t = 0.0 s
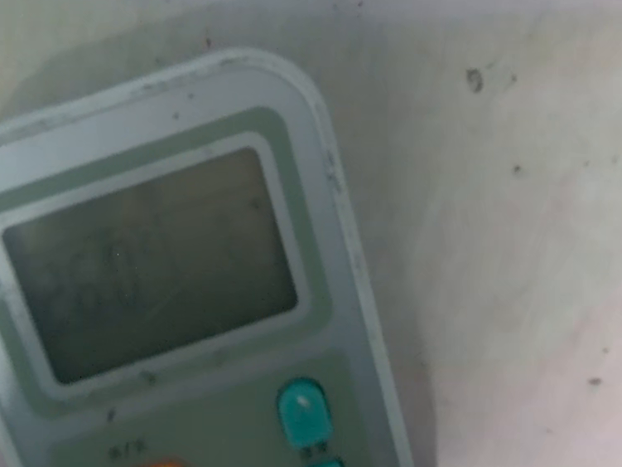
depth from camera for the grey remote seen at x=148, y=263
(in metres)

0.074

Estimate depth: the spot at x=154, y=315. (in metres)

0.076

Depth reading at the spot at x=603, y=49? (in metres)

0.093

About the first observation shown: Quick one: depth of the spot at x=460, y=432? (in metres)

0.108

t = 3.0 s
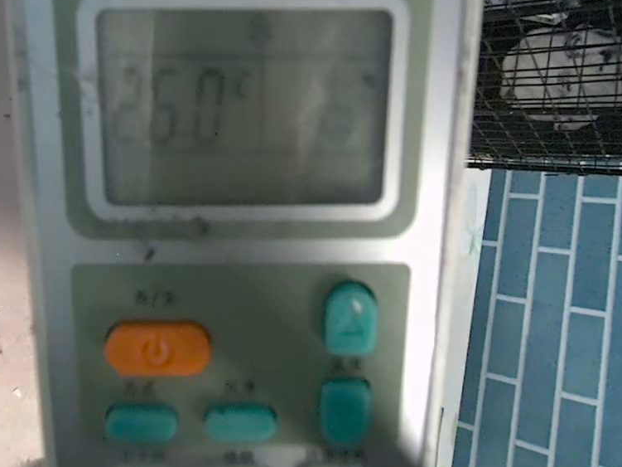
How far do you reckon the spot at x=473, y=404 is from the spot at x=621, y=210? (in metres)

0.276

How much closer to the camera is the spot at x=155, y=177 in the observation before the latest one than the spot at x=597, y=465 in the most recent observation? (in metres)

0.601

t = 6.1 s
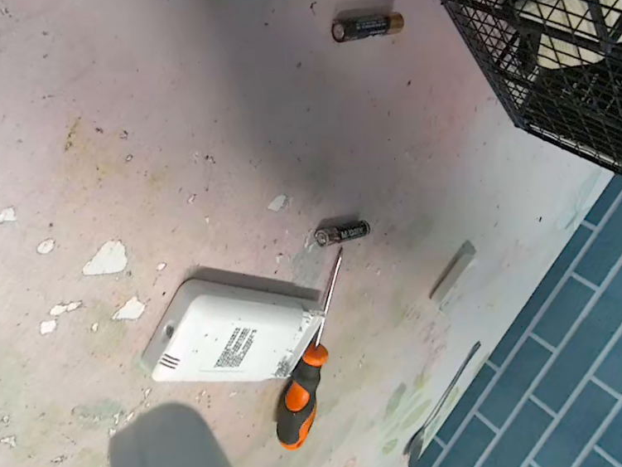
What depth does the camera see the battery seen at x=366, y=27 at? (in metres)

0.275

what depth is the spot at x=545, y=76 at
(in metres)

0.414

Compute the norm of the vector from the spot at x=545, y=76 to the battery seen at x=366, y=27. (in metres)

0.194

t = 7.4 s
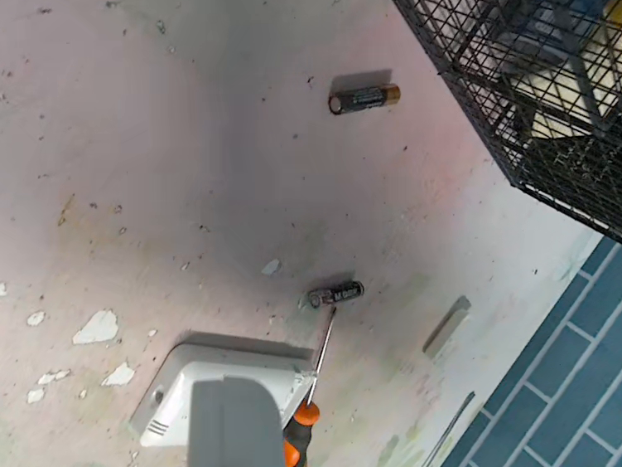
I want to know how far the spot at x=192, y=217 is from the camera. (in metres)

0.250

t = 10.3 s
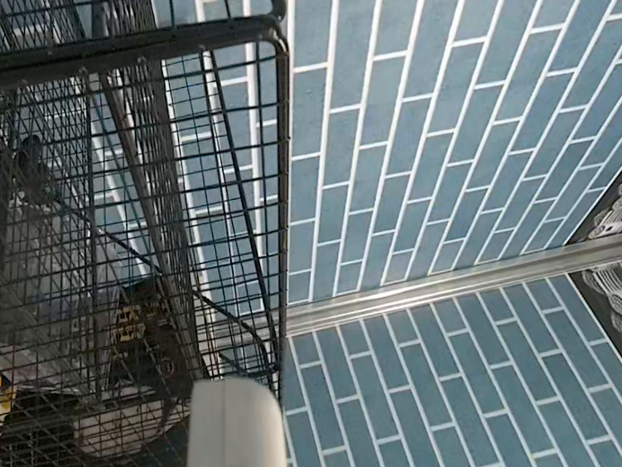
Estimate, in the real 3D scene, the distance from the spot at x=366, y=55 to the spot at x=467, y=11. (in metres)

0.100

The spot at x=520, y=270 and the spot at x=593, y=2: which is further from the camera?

spot at x=520, y=270

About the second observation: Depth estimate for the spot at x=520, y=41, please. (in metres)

0.351

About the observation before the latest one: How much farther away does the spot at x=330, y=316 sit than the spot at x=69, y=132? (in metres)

0.193

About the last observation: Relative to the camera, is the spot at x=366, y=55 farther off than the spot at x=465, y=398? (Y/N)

N.

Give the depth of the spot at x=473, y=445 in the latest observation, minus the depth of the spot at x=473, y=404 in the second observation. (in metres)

0.119

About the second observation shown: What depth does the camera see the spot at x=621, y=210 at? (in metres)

0.705

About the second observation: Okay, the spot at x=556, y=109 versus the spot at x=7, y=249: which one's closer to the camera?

spot at x=7, y=249

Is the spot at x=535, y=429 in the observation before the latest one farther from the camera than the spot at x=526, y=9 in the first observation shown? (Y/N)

Y.

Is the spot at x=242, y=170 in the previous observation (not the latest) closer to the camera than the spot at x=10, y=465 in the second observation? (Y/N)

N.

